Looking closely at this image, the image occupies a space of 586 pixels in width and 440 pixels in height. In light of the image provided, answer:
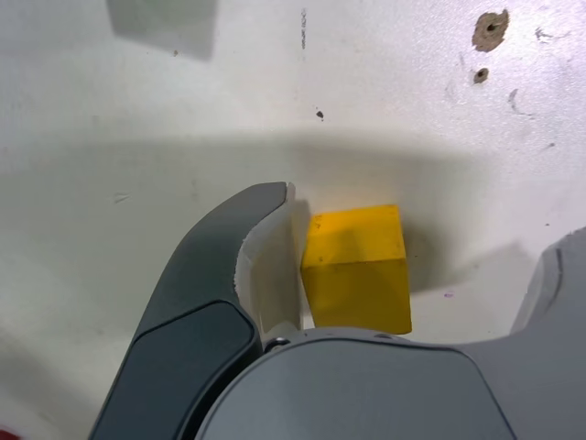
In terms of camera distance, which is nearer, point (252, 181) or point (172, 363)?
point (172, 363)

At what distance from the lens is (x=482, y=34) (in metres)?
0.121

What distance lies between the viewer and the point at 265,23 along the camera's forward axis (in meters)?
0.131

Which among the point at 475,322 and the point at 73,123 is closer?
the point at 73,123

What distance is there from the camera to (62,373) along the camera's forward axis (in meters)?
0.291

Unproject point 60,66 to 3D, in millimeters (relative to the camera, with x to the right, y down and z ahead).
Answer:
(-99, -67, 153)

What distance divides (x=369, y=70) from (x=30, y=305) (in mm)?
269

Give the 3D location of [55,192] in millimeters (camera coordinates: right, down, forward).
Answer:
(-127, -15, 191)

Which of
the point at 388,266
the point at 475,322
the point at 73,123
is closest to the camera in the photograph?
the point at 388,266

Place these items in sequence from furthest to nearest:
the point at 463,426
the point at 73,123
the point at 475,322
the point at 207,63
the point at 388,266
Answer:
the point at 475,322, the point at 73,123, the point at 207,63, the point at 388,266, the point at 463,426

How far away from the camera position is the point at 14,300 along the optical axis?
0.249 meters

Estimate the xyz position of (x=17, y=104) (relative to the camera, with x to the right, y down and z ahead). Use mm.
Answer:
(-129, -54, 167)

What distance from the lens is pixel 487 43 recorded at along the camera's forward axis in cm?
12.2

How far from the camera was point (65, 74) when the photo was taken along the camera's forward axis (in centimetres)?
15.5

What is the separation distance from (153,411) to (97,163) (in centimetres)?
15.2

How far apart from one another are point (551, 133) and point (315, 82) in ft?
0.301

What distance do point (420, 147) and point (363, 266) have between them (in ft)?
0.193

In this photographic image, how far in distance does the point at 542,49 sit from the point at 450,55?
0.029m

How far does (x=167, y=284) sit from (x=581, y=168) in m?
0.157

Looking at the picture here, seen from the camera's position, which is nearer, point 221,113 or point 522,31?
point 522,31

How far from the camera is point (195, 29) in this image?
0.136 meters

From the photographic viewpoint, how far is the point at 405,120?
14.0 centimetres

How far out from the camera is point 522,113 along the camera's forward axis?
132 mm
